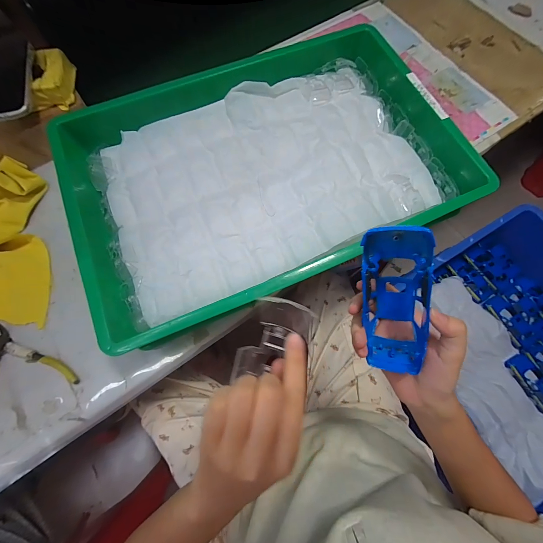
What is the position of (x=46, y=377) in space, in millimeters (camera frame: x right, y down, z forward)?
(-303, 141, 352)

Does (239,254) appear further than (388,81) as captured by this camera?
No

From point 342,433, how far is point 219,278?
30.2 centimetres

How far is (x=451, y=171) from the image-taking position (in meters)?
0.401

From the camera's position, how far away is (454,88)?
0.495m

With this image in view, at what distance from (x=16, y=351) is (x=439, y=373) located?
1.675 ft

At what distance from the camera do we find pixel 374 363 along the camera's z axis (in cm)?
24.7

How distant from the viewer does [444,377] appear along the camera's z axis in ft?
0.710

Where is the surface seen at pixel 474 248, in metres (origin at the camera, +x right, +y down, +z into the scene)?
(0.560, -0.065, 0.704)

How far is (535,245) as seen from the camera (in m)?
0.638

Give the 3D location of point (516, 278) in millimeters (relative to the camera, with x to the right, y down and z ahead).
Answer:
(656, 16, 683)

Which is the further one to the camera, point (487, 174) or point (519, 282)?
point (519, 282)

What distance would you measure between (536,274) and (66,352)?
3.366 feet

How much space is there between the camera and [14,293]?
1.262 feet

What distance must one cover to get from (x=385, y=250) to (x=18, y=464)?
49.7 centimetres

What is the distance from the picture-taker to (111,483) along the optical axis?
98.1cm

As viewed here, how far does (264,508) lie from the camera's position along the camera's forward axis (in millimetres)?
356

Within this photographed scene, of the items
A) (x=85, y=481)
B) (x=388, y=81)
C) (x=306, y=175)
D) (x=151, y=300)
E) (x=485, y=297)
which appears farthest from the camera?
(x=85, y=481)

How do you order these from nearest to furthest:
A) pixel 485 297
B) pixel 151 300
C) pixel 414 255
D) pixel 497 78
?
pixel 414 255, pixel 151 300, pixel 497 78, pixel 485 297

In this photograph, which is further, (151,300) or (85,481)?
(85,481)

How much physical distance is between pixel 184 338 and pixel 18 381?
22.3 cm

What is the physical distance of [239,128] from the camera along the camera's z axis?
407mm

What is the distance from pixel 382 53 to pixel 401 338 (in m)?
0.474
